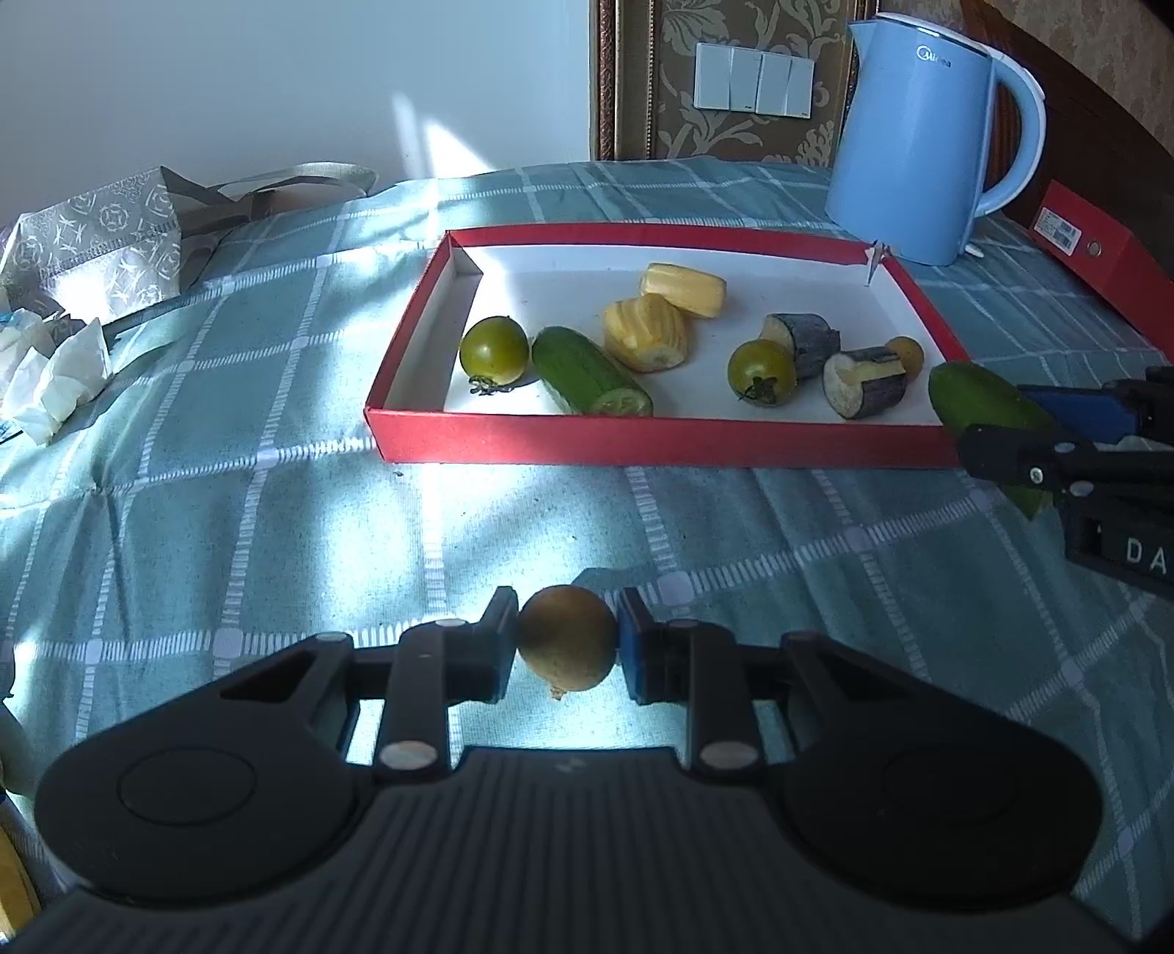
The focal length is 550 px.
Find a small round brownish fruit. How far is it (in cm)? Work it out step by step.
Position in the image: (564, 624)
Endpoints: (527, 665), (610, 610)
Size in pixels = √((610 − 527)² + (665 − 610)²) = 100 px
Physical size ≈ 2.7 cm
Depth = focal length × physical size / size in pixels = 550 × 2.7 / 100 = 14.8 cm
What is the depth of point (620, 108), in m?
0.543
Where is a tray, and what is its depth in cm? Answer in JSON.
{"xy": [540, 276], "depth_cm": 35.8}
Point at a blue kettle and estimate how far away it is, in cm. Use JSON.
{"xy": [915, 144], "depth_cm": 34.7}
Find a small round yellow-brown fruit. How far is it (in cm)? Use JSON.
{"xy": [907, 349], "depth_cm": 26.6}
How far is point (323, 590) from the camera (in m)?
0.206
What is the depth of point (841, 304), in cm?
33.6
